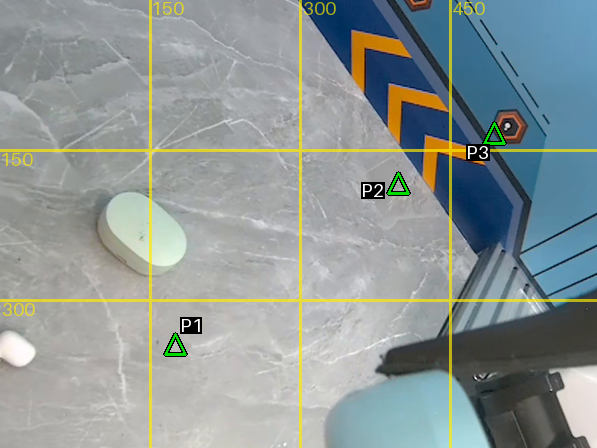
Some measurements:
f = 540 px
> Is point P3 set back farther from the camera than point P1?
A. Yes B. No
A.
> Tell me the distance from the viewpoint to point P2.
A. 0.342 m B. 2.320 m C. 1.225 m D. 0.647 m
D.
